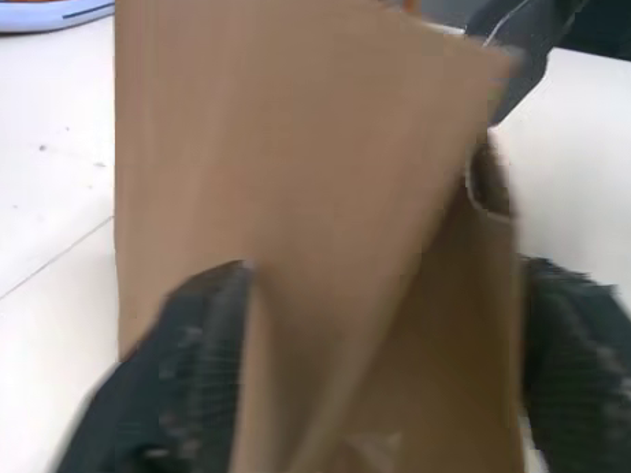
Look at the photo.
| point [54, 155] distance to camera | 0.351 meters |
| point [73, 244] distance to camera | 0.284 meters |
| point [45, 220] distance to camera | 0.298 meters |
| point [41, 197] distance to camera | 0.315 meters |
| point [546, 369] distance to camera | 0.074 meters |
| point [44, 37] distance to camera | 0.521 meters |
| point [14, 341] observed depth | 0.230 meters |
